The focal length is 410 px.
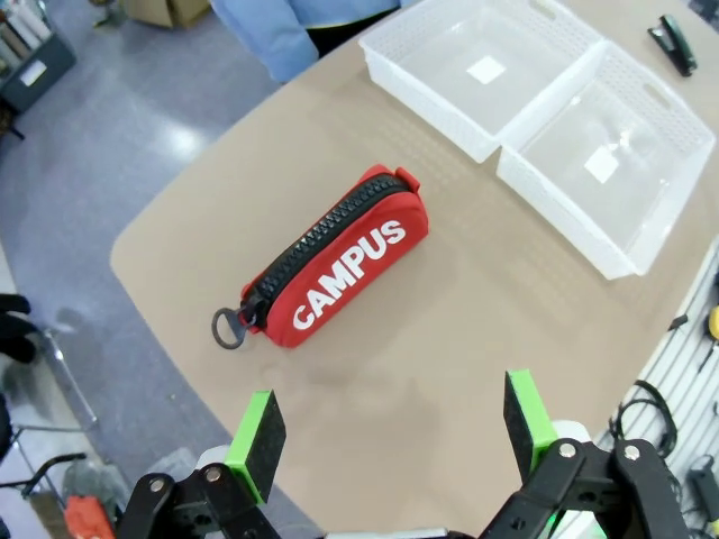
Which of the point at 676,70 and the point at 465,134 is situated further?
the point at 676,70

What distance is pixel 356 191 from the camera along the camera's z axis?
1.207ft

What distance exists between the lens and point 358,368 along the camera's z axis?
1.406 ft

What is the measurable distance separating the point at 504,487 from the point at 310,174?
43.0cm

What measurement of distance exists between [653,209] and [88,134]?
7.526ft

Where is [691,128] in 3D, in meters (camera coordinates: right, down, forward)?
(0.469, -0.211, 0.415)

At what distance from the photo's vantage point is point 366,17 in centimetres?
66.6

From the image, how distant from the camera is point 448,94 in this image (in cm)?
50.2

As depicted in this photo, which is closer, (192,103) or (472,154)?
(472,154)

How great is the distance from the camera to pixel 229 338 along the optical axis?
0.445 metres

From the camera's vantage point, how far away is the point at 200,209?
1.599ft

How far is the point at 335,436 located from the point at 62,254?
69.89 inches

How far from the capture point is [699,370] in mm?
513

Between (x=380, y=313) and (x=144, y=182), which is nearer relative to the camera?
(x=380, y=313)

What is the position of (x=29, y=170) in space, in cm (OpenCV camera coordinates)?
(-186.4, -59.7, 168.7)

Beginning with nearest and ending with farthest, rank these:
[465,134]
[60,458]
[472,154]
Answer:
[465,134], [472,154], [60,458]

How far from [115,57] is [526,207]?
2.453 m

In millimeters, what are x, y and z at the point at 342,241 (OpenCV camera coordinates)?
(-18, -32, 375)

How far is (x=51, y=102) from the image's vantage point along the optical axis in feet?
5.932

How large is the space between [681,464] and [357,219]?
664mm

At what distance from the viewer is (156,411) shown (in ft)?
4.341

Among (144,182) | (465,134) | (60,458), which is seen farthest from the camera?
(144,182)

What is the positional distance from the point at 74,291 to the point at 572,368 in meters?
1.831
